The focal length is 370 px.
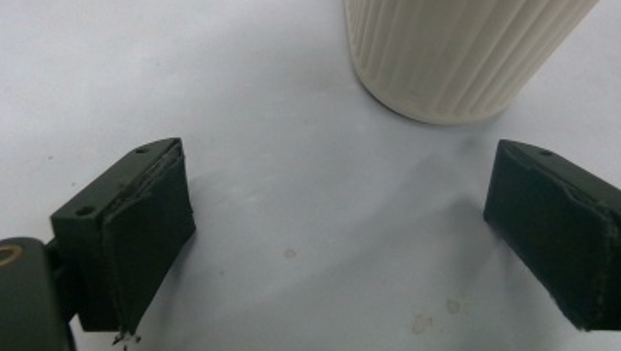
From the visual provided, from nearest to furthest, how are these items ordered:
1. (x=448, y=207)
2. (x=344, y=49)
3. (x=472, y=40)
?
(x=472, y=40) → (x=448, y=207) → (x=344, y=49)

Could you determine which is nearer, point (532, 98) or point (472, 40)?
point (472, 40)

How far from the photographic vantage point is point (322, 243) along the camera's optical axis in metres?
0.10

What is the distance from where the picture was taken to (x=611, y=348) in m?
0.09

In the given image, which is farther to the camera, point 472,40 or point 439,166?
point 439,166

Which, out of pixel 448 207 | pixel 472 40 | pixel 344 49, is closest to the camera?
pixel 472 40

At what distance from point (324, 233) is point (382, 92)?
0.153 feet

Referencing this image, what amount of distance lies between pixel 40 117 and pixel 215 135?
0.182 feet

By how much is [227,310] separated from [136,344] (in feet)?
0.08

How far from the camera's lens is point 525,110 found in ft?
0.40

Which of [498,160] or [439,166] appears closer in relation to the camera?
[498,160]

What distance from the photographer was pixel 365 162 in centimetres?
11.3

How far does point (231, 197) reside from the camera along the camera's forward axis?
0.11 meters

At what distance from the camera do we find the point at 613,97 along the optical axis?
0.405ft

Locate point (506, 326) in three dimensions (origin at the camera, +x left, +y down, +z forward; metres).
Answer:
(-0.051, 0.039, 0.096)

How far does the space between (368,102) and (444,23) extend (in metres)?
0.04

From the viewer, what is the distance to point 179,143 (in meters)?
0.09

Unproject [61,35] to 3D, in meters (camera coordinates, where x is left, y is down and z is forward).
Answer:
(0.086, -0.049, 0.128)

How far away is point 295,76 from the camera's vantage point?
124mm

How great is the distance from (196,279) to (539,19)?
4.04 inches

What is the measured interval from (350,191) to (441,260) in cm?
3.1

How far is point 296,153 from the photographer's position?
0.373ft

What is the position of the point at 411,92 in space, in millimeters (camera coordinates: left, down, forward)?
(-29, -24, 107)
